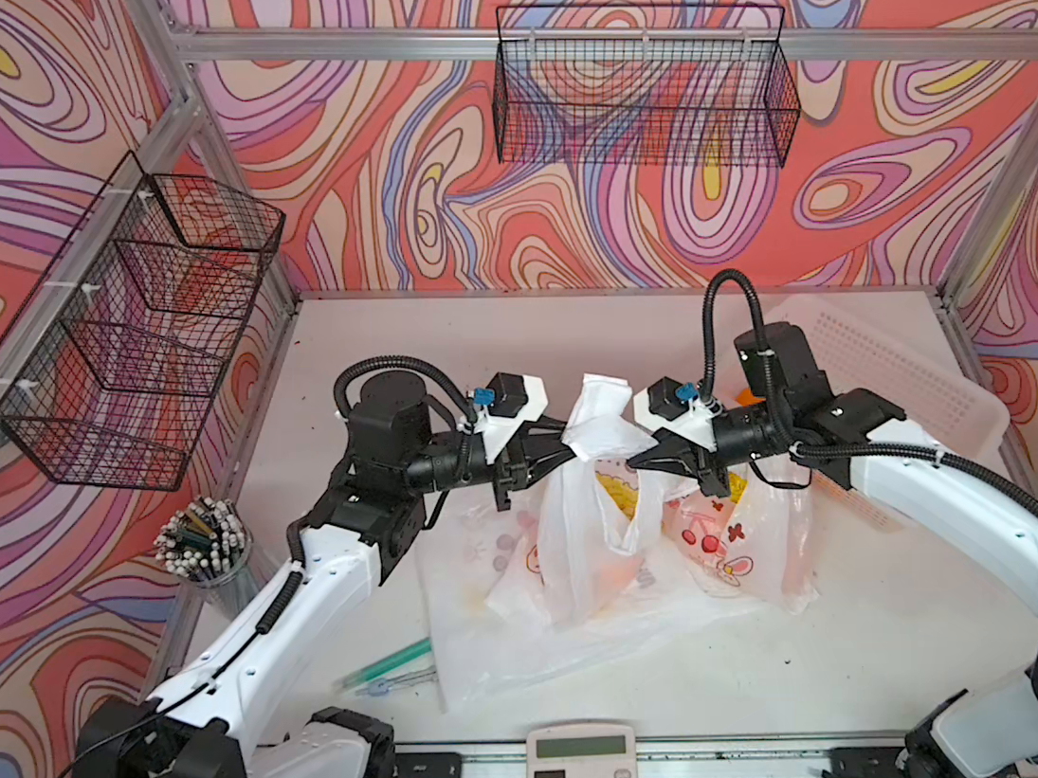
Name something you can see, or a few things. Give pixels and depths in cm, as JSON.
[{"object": "green pen", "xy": [414, 660], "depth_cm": 83.4}, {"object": "cup of pens", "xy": [197, 541], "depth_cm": 76.8}]
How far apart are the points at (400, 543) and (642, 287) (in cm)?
77.3
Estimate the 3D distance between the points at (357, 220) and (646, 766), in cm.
89.7
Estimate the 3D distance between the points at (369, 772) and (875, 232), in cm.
105.9
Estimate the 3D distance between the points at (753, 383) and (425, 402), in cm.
31.0
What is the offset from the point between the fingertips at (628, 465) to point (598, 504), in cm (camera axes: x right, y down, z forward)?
-3.3, 4.1, -0.8
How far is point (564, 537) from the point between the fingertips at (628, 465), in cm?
10.6
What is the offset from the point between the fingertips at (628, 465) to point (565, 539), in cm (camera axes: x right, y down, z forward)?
-6.9, 8.1, 0.0
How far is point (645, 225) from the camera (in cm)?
116.8
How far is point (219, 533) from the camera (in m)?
0.752
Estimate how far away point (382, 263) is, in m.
1.222
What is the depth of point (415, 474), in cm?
65.1
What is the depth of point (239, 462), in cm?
106.6
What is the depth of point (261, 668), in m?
0.453
